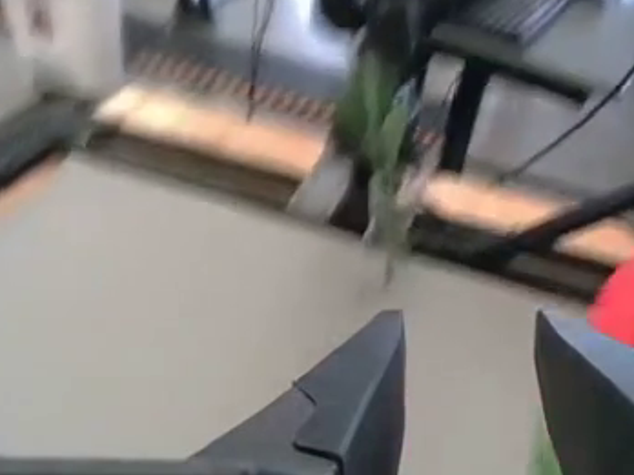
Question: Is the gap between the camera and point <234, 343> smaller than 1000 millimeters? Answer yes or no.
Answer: Yes

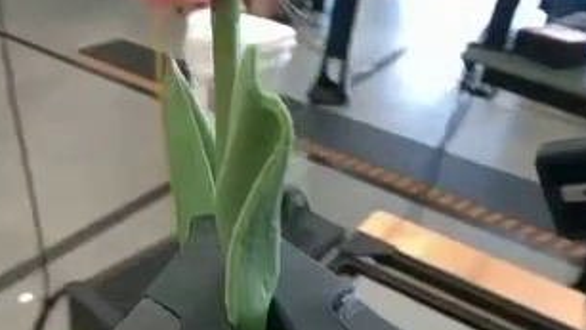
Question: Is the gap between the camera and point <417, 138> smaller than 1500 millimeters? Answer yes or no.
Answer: No

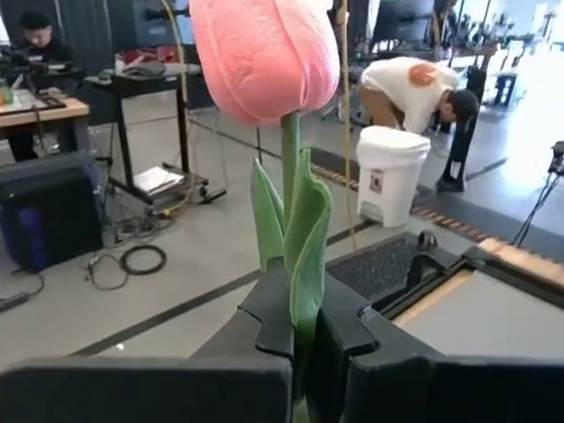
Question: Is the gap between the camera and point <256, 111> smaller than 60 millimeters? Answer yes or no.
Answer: No

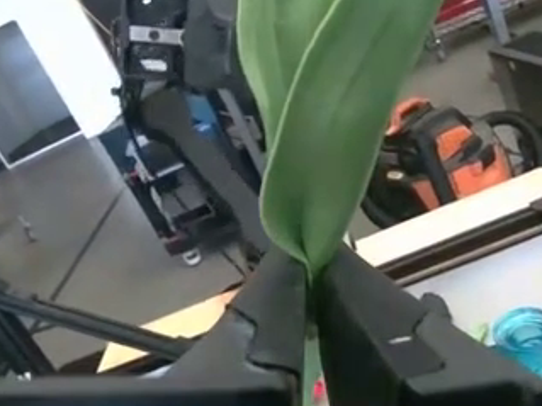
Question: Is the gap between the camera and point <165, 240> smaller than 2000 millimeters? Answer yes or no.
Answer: No

